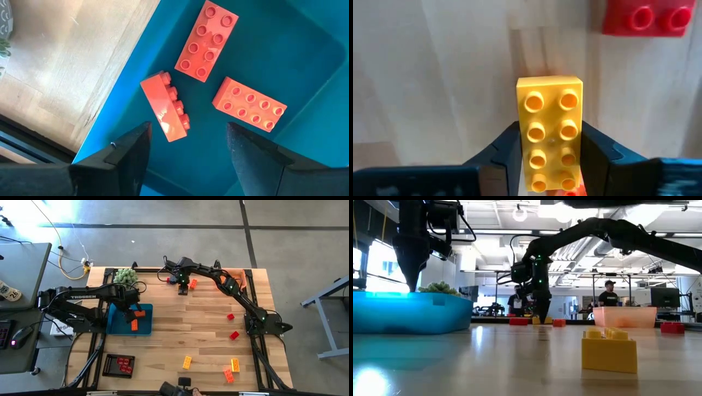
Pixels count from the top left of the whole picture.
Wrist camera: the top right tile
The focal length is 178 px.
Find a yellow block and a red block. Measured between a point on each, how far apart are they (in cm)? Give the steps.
Yellow block: pixel (549, 125), depth ≈ 8.7 cm
Red block: pixel (647, 19), depth ≈ 7.9 cm
Offset in the image plane ≈ 6.5 cm
Depth offset = 8.7 - 7.9 = 0.8 cm
Distance = √(offset in the image plane² + depth offset²) = √(6.5² + 0.8²) = 6.5 cm
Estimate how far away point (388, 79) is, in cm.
11.2
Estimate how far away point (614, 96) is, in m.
0.116
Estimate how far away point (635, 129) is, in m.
0.127
